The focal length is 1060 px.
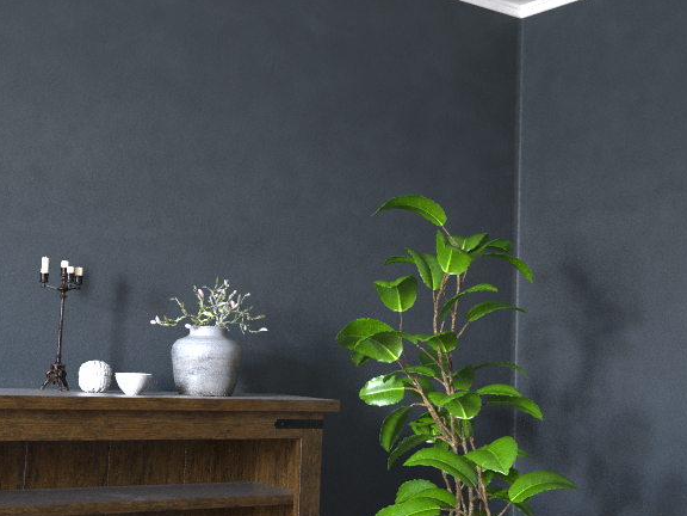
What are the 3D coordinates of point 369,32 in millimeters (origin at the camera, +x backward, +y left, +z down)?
(-4468, -108, -954)

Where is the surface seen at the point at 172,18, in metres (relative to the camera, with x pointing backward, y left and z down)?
(-3.91, 0.64, -0.89)

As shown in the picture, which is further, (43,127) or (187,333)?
(187,333)

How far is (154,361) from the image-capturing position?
12.5 feet

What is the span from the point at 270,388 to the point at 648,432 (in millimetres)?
1511

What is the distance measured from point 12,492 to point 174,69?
5.27 ft

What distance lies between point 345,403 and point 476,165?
4.17 ft

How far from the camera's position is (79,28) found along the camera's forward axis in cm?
368

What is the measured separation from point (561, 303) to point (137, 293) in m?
1.92

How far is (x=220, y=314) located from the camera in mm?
3967

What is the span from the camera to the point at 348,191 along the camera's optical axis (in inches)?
172

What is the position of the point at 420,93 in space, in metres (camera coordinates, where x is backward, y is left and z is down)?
(-4.62, -0.34, -0.72)

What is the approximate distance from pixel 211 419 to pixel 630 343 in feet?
6.08

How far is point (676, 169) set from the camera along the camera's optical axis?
168 inches

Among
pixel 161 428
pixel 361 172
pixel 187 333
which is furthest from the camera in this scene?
pixel 361 172

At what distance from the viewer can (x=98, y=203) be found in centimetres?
370

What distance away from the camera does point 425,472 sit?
14.9 feet

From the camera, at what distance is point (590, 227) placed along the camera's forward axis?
180 inches

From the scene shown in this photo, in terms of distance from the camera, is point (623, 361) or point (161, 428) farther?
point (623, 361)

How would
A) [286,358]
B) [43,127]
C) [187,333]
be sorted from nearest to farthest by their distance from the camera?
[43,127], [187,333], [286,358]

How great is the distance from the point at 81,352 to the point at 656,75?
2.55 m

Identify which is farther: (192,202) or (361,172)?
(361,172)

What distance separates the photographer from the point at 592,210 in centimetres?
459
